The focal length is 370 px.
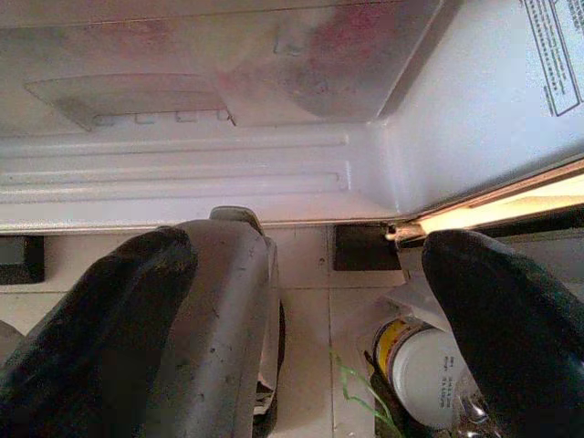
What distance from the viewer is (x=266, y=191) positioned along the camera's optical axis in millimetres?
453

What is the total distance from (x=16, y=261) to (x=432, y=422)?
56.4cm

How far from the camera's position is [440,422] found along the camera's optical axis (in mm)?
293

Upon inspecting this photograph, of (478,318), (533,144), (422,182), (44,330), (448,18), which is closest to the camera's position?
(44,330)

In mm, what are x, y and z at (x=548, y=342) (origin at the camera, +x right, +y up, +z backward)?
(43, -21, -62)

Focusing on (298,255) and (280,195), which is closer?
(280,195)

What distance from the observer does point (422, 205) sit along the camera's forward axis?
0.413m

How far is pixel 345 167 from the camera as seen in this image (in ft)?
1.457

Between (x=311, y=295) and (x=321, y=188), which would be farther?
(x=311, y=295)

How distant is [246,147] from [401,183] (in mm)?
190

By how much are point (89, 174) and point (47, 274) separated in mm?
207

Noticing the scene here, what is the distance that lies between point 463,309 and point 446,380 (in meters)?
0.238

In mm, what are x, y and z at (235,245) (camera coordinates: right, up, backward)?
(-23, -12, -150)

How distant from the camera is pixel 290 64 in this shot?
343mm

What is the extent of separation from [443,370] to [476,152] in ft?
0.558

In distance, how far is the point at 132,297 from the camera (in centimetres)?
6.8

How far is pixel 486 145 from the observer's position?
10.52 inches

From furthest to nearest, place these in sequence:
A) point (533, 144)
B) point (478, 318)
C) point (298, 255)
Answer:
point (298, 255), point (533, 144), point (478, 318)

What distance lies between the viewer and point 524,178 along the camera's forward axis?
0.758 feet

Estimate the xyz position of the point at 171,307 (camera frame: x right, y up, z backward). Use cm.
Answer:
(-2.9, -2.2, -8.9)

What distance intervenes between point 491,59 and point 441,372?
0.755 ft

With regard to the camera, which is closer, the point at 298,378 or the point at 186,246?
the point at 186,246

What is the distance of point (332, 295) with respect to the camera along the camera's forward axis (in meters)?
0.564
